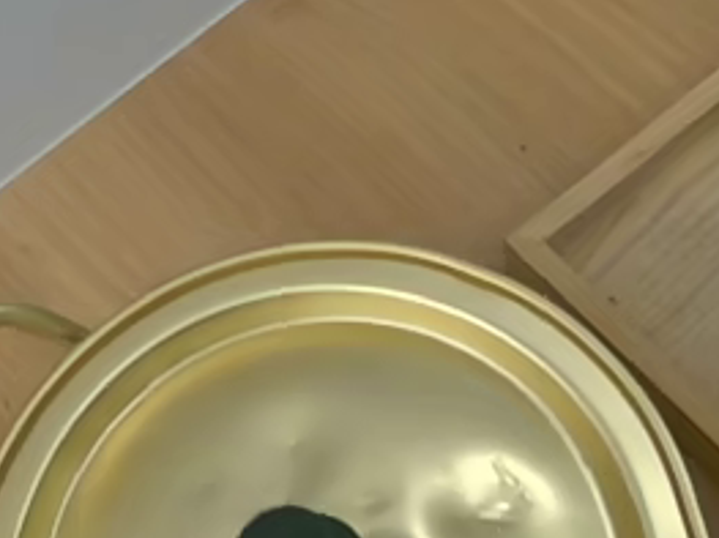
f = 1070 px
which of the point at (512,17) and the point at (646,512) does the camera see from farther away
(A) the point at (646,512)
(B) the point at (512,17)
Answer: B
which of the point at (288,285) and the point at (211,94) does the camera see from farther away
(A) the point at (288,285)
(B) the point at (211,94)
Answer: B
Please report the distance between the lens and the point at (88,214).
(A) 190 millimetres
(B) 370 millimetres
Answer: B
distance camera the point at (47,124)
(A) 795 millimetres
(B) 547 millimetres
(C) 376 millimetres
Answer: C
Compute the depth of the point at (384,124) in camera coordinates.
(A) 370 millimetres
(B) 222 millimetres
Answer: A
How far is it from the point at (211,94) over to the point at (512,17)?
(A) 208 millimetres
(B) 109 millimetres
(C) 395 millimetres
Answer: B
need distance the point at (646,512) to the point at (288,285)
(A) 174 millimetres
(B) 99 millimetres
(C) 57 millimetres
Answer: B
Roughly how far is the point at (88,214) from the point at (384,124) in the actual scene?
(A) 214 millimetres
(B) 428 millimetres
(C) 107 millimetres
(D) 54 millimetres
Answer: C
